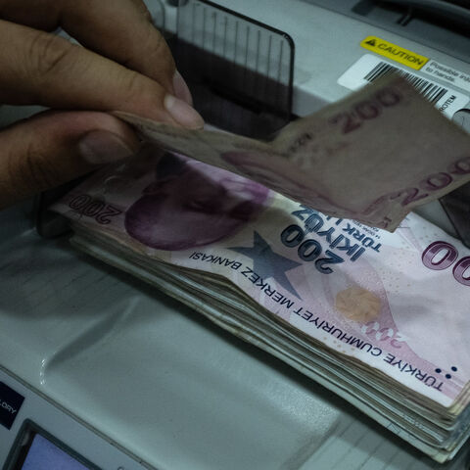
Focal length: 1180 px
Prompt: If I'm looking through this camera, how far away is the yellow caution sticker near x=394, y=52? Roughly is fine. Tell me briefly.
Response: 19 inches or so.

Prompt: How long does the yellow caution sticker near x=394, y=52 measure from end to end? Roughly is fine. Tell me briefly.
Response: Maybe 1 inch.

